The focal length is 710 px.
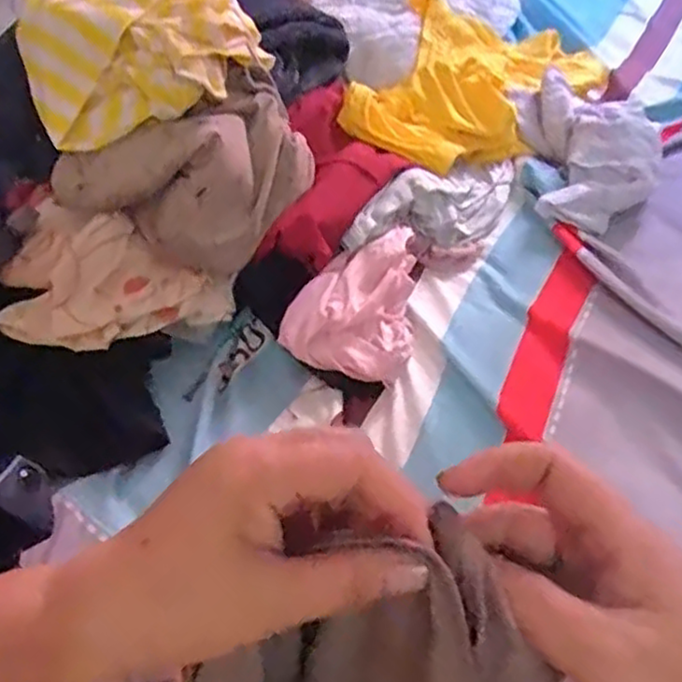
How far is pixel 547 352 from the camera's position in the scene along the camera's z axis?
55.3 cm

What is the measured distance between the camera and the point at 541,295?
1.967 feet

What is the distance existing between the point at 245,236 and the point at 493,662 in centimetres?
39.4

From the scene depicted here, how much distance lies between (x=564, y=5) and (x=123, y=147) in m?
0.663

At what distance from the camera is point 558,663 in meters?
0.212

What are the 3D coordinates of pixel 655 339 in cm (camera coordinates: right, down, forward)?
(23.6, -0.1, 54.6)

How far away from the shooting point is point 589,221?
2.105ft

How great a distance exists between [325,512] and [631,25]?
928 mm

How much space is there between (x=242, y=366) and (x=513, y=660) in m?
0.386

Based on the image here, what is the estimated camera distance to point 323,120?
64.3 centimetres

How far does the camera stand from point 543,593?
0.732 ft

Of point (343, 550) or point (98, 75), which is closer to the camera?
point (343, 550)

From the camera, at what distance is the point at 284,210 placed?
1.839 feet

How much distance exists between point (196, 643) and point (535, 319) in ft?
1.379

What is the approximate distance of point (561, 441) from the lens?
505 millimetres

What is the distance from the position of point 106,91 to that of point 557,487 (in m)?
0.454

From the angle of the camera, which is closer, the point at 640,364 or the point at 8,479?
the point at 8,479

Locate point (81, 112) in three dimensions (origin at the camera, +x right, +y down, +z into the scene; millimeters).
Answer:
(-196, -173, 532)

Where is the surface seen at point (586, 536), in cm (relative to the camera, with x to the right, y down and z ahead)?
(7.8, 6.2, 23.0)

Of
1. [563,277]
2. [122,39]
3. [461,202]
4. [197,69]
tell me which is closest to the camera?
[197,69]

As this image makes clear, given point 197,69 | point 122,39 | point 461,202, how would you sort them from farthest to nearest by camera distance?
1. point 461,202
2. point 122,39
3. point 197,69

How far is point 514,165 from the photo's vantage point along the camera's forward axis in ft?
2.297

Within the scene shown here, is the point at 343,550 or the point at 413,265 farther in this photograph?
the point at 413,265
